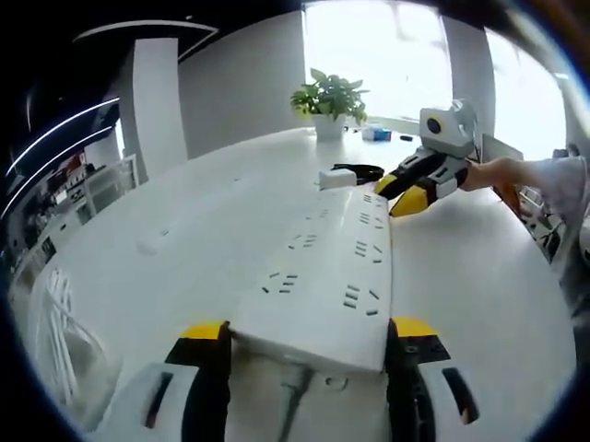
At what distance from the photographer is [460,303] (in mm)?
116

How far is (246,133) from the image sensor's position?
2.264 m

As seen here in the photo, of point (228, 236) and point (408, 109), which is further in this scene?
point (408, 109)

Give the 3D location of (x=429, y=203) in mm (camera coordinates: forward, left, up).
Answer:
(190, -143, 34)

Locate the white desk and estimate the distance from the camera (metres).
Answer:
(184,239), 0.214 metres

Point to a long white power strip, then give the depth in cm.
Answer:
(327, 267), 12.4 cm

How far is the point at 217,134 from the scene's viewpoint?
2.356 metres

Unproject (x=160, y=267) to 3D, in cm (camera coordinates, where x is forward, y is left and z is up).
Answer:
(17.2, 16.1, -3.9)

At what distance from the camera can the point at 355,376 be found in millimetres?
80

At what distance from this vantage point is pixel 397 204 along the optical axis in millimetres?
199

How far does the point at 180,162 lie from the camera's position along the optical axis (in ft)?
6.774

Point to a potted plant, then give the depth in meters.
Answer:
(330, 97), 0.695 meters

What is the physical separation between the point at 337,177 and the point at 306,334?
0.222 metres

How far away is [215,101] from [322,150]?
8.261 feet

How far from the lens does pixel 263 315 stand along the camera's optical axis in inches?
3.86

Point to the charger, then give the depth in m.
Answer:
(336, 177), 0.262 m

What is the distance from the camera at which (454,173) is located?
0.185 meters

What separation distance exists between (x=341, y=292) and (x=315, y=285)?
1.6 cm

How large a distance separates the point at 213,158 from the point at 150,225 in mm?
489

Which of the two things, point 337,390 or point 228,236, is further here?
point 228,236

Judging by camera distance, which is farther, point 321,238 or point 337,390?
point 321,238
